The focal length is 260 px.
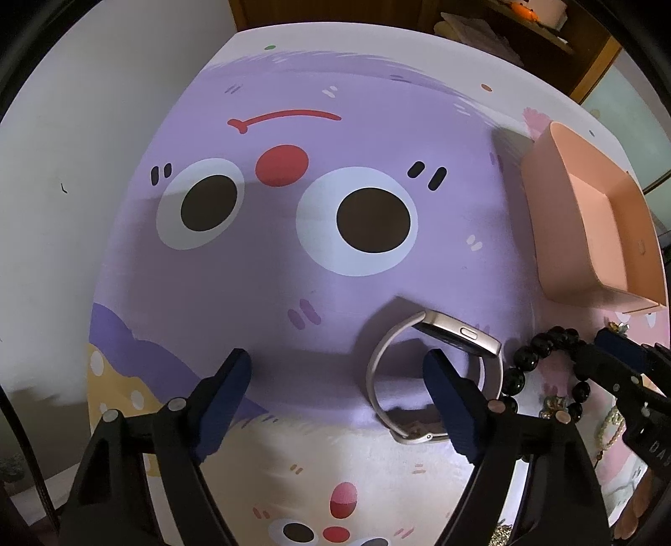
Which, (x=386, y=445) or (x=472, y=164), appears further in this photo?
(x=472, y=164)

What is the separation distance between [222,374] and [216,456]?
0.064 metres

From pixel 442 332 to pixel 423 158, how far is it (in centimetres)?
11.2

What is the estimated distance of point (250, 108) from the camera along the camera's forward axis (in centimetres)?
15.9

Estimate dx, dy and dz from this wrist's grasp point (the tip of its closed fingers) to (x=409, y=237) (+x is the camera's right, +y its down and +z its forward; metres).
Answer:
(0.041, -0.060, 0.004)

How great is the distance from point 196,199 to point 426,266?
0.144 meters

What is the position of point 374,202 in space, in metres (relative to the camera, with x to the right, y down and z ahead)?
(0.023, -0.047, 0.139)

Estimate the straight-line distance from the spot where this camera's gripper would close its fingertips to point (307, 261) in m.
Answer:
0.049

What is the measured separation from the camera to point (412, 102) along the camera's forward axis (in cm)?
15.9

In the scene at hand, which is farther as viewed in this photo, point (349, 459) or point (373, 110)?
point (373, 110)

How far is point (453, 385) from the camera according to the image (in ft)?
0.268

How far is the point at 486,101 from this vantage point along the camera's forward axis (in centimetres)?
16.4

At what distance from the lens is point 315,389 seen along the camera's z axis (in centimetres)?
11.7

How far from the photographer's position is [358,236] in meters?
0.135

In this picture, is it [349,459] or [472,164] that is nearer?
[349,459]

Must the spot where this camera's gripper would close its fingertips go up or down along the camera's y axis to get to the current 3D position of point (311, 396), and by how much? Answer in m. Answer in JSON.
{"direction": "down", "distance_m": 0.019}

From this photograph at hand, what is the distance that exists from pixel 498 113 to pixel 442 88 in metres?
0.057

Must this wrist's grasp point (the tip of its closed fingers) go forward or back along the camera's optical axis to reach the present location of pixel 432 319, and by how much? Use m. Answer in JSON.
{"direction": "back", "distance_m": 0.028}

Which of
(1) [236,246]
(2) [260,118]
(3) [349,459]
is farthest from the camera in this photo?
(2) [260,118]

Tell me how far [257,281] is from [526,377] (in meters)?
0.165

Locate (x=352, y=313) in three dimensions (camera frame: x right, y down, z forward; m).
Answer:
(0.009, 0.014, 0.126)

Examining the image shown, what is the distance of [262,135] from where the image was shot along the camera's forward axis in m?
0.152

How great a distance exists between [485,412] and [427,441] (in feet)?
0.150

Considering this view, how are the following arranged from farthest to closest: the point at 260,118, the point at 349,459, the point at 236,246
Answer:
the point at 260,118 > the point at 236,246 > the point at 349,459

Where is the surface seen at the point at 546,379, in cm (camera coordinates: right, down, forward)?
(13.4, 6.0, 11.4)

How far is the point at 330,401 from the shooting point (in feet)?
0.380

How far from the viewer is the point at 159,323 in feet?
0.410
